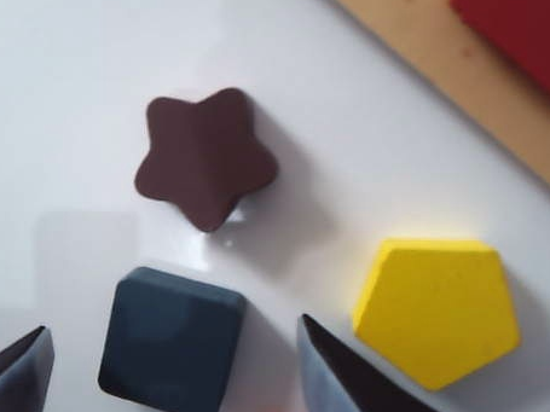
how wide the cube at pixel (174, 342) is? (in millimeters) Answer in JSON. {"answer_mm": 34}
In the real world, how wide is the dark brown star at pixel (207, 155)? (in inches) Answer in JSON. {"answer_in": 1.3}
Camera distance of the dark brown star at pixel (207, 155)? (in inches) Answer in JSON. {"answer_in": 5.1}
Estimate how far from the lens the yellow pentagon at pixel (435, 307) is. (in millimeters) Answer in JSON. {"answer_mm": 125}
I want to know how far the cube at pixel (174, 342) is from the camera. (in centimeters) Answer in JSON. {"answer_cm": 14.0}
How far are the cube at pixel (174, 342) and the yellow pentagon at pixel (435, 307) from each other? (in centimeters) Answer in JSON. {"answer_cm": 6.3}
